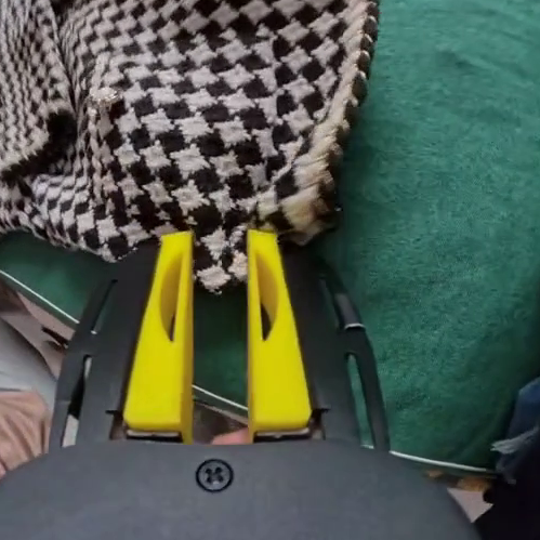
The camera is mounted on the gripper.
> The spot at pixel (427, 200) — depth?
190 mm
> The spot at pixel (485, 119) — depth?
171 mm
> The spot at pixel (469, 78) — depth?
169 mm
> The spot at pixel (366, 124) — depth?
194 mm
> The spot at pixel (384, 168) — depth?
195 mm
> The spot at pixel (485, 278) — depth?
180 mm
